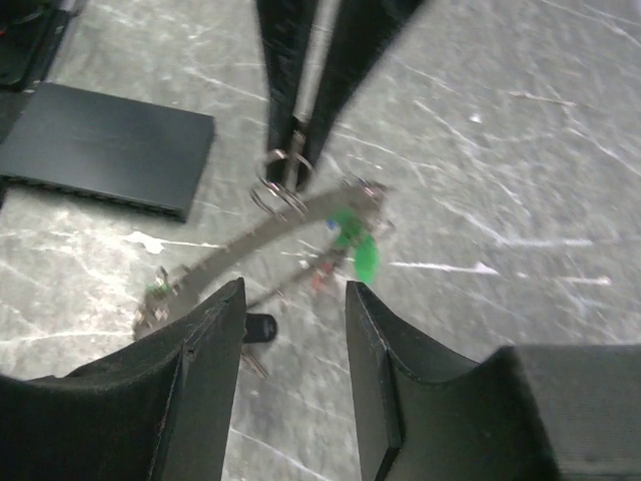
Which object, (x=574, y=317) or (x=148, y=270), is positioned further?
(x=574, y=317)

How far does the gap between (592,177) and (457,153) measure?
151 millimetres

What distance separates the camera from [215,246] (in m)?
0.37

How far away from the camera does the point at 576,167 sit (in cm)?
46.6

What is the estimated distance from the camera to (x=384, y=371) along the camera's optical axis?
75 millimetres

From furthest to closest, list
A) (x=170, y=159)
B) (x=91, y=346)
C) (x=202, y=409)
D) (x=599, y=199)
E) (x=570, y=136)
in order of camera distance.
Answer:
(x=570, y=136)
(x=599, y=199)
(x=170, y=159)
(x=91, y=346)
(x=202, y=409)

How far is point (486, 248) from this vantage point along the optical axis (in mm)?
406

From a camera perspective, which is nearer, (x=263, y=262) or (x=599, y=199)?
(x=263, y=262)

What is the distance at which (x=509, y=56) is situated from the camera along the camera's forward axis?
528 mm

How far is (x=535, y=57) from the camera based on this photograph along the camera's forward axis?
53.4cm

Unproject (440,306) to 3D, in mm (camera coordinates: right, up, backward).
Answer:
(102, -56, -375)

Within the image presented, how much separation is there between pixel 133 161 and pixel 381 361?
0.34m

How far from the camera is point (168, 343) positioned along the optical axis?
0.09 m

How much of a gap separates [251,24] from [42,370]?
0.40 meters

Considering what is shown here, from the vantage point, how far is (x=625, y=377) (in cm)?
3.3

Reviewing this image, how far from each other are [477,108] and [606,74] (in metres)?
0.20

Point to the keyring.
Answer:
(252, 241)

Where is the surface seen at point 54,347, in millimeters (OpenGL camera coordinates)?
(-196, -79, -314)
